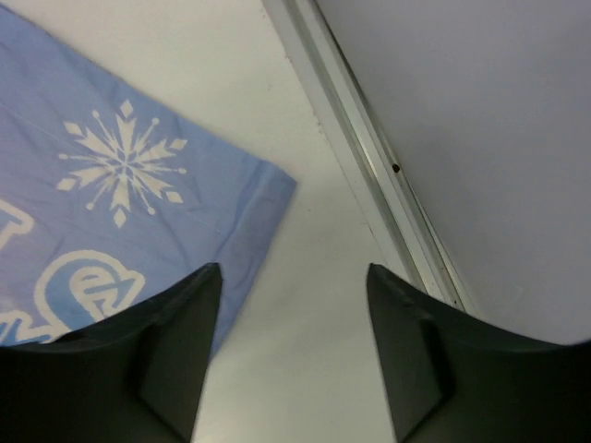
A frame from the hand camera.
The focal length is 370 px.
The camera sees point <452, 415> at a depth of 6.8 cm.
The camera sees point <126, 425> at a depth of 7.1 cm.
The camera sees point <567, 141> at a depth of 16.4 cm.
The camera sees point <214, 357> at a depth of 22.1 cm.
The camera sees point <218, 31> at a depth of 23.8 cm.
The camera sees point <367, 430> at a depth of 23.9 cm.
